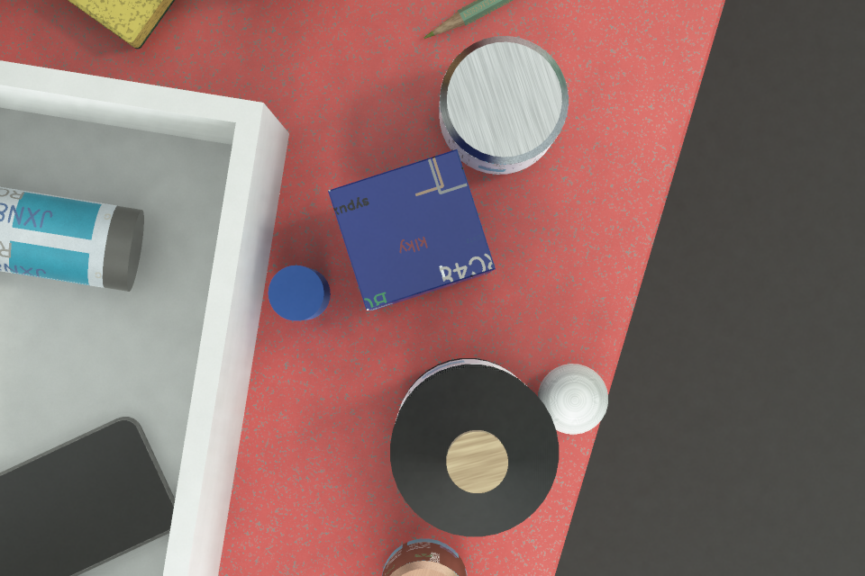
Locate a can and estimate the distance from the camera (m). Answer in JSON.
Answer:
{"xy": [502, 104], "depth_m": 1.337}

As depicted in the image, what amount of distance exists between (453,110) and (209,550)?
0.950ft

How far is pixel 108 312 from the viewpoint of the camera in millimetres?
1443

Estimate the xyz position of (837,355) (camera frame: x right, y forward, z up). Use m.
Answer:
(0.360, 2.080, -0.061)

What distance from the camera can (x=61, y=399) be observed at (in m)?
1.443

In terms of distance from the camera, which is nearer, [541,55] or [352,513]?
[541,55]

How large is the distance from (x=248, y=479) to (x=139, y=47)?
10.84 inches

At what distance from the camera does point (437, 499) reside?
3.889ft

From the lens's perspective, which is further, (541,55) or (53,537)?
(53,537)

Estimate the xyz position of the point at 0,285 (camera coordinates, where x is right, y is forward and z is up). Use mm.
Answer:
(-267, 1444, 1)

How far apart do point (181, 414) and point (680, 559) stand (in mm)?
757

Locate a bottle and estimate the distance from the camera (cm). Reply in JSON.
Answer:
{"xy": [473, 448], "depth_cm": 113.5}

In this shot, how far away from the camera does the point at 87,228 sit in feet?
4.576

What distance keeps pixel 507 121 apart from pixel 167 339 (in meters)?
0.265

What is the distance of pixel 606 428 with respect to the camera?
2080 mm

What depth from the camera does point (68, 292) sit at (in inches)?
56.83

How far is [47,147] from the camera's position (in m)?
1.444

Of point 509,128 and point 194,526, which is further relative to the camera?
point 509,128

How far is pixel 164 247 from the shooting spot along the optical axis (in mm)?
1444
